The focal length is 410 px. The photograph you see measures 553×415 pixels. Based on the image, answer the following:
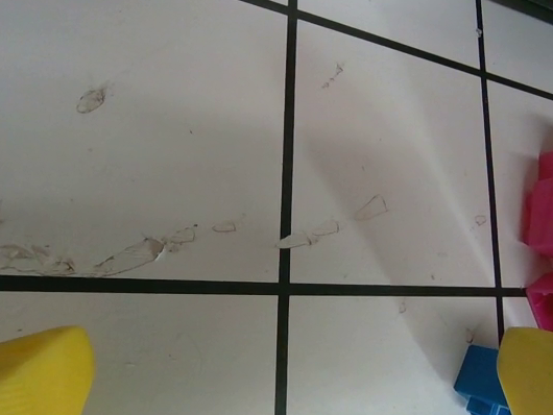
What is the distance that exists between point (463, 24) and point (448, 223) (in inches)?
3.83

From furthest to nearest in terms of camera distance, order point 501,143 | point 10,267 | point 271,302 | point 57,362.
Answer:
1. point 501,143
2. point 271,302
3. point 10,267
4. point 57,362

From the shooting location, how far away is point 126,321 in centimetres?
11.4

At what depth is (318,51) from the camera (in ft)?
0.501

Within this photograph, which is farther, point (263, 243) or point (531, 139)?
point (531, 139)

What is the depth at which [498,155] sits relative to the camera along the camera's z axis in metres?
0.185

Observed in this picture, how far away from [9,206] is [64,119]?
0.027 metres

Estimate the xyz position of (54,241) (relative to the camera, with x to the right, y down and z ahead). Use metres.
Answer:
(-0.058, 0.009, 0.110)

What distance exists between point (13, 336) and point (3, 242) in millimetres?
23

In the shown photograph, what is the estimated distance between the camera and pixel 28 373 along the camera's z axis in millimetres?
75

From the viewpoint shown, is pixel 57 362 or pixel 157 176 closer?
pixel 57 362

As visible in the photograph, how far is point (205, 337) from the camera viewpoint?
122 mm

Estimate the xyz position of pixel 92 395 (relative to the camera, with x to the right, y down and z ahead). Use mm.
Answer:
(-48, 49, 108)

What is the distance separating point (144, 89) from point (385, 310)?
110 millimetres

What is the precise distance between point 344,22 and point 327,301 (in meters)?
0.107

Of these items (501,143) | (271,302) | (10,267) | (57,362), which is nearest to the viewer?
(57,362)

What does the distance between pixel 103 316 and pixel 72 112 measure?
57 mm

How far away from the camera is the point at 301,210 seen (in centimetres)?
14.0

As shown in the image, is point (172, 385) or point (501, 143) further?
point (501, 143)

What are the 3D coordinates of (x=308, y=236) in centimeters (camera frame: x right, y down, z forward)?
(1.1, 1.0, 14.0)

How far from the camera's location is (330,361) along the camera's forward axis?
0.137 m

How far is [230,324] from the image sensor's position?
125 millimetres

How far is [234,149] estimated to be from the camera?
5.27 inches
